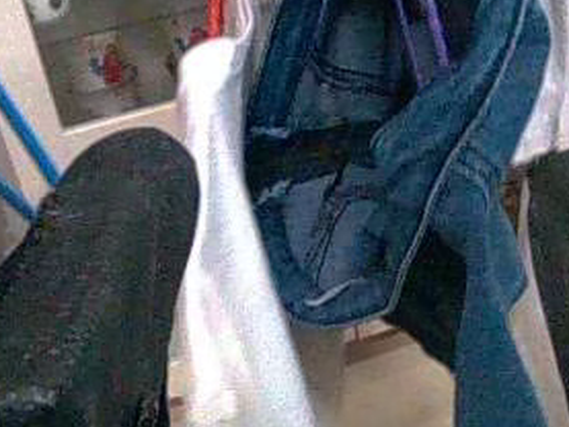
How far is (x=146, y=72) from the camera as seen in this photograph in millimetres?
976

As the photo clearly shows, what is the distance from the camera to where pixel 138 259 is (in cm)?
7.8

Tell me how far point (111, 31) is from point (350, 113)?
0.565m

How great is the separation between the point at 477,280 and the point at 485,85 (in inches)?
2.83

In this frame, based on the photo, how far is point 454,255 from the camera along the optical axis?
335mm

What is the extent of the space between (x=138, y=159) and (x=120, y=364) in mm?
28

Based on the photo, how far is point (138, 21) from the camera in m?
0.948

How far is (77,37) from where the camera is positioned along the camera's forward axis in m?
0.910

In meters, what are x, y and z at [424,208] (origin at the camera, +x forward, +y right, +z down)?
(0.316, 0.053, -0.002)

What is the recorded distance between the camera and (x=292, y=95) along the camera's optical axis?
0.437 m

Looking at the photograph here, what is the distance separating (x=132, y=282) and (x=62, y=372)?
13 millimetres

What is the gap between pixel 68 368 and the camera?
0.064 metres

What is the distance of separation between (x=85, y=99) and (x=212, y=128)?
2.162 ft

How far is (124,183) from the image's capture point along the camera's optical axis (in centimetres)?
8.5

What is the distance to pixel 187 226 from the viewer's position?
9.8 cm

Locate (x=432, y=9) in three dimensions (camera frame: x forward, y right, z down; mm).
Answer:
(340, 62, -85)

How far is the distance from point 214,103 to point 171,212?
243mm

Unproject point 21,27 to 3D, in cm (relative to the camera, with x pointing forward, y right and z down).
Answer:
(85.6, -27.4, -19.3)
